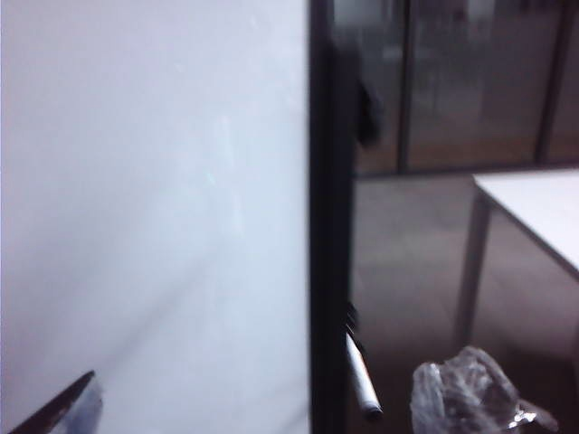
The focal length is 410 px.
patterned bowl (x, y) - No patterned bowl visible
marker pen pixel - (361, 376)
